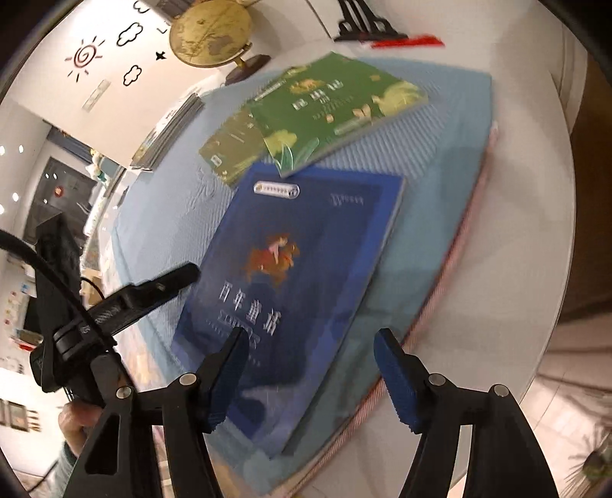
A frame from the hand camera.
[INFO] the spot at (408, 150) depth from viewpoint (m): 0.162
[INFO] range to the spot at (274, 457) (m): 0.143
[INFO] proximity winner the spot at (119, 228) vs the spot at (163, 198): spot at (163, 198)
